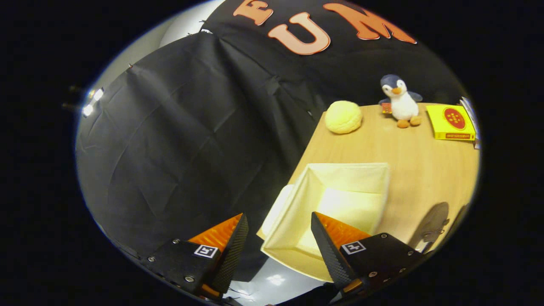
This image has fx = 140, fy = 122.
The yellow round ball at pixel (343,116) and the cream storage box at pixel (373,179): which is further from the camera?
the yellow round ball
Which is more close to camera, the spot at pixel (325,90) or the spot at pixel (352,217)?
the spot at pixel (352,217)
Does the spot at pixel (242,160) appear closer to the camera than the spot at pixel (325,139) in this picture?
no
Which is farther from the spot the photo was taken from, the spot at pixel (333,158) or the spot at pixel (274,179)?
the spot at pixel (274,179)
